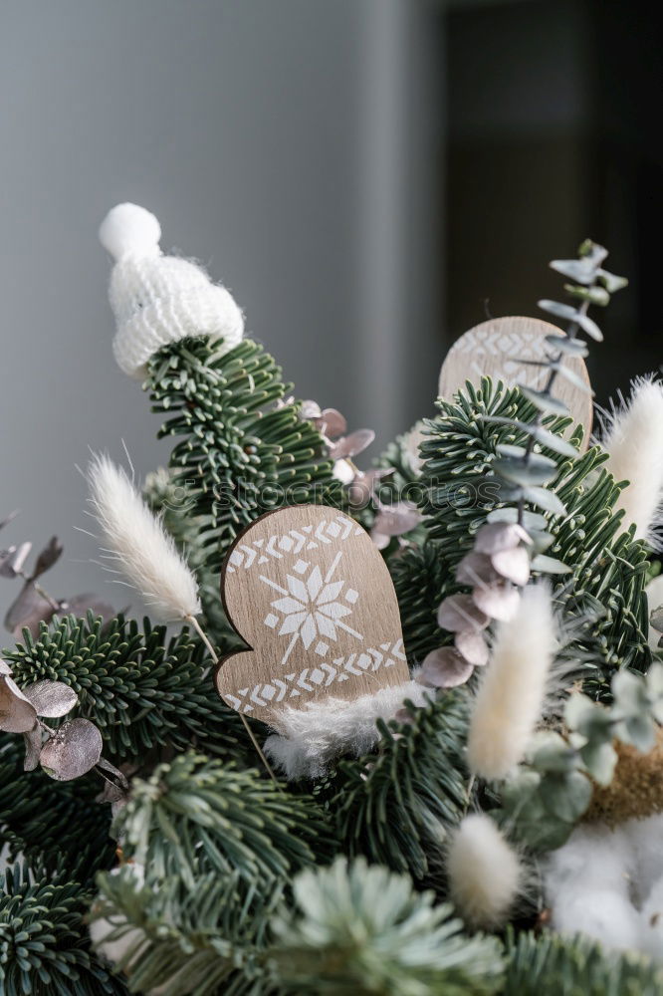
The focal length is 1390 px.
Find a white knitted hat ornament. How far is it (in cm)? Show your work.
Position in the image: (158, 292)
Edges: (107, 214), (224, 350)
Span in pixels = √((224 − 107)² + (350 − 214)²) = 179 px
Real span ≈ 6.2 cm
Distance from the camera = focal length × real span ÷ span in pixels = 1390 × 6.2 ÷ 179 = 48.1 cm
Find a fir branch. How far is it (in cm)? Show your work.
Position in the image: (570, 542)
Edges: (430, 422), (648, 664)
Span in pixels = √((648 − 430)² + (664 − 422)²) = 326 px
Real span ≈ 10.8 cm
Distance from the camera = focal length × real span ÷ span in pixels = 1390 × 10.8 ÷ 326 = 46.0 cm
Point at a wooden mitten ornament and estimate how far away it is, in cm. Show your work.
Position in the image: (314, 636)
Edges: (298, 505), (324, 768)
Span in pixels = √((324 − 298)² + (768 − 505)²) = 264 px
Real span ≈ 8.4 cm
Distance from the camera = focal length × real span ÷ span in pixels = 1390 × 8.4 ÷ 264 = 44.2 cm
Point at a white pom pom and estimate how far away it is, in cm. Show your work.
Position in the image: (130, 231)
Edges: (100, 226), (160, 237)
Span in pixels = √((160 − 100)² + (237 − 226)²) = 61 px
Real span ≈ 2.2 cm
Distance from the camera = focal length × real span ÷ span in pixels = 1390 × 2.2 ÷ 61 = 50.1 cm
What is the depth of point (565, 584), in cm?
45.1
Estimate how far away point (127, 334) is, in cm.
47.9
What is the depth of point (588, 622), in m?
0.450
